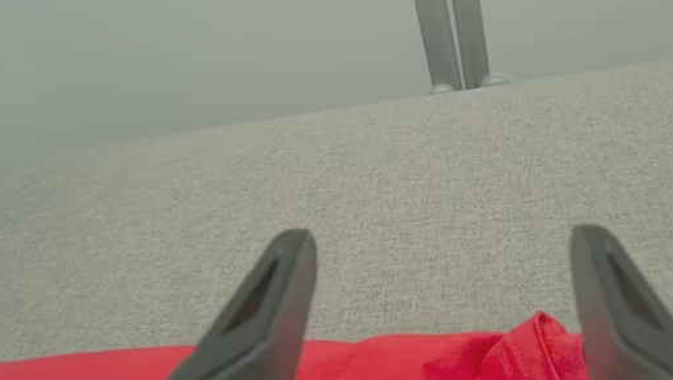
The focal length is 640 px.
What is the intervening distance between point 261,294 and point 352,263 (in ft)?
0.77

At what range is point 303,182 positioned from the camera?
16.07 inches

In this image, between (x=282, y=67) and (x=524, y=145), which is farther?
(x=282, y=67)

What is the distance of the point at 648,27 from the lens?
0.70 m

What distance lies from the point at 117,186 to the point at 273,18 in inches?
14.67

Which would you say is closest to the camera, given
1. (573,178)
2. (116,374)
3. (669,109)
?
(116,374)

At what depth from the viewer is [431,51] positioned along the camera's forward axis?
2.518ft

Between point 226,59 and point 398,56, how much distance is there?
21.4 cm

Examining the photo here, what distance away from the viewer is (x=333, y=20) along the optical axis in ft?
2.52

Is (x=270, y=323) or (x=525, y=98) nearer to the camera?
(x=270, y=323)

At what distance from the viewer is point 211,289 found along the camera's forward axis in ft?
1.12

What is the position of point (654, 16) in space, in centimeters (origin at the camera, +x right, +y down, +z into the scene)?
(35.8, -19.7, 68.9)

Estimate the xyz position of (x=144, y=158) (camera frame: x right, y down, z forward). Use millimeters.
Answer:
(-146, -24, 512)

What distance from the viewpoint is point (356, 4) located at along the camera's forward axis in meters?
0.75

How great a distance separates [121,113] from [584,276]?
86.9cm

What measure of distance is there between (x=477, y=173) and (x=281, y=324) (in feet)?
0.96

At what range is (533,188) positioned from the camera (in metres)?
0.34

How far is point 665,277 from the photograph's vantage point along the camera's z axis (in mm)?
264

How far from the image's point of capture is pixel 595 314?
89 millimetres

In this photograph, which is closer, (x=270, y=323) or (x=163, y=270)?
(x=270, y=323)

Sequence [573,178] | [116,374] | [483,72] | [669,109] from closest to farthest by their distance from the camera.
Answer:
[116,374], [573,178], [669,109], [483,72]

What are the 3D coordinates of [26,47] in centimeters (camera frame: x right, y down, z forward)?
(-39.2, -18.1, 86.3)

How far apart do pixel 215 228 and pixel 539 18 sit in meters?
0.50
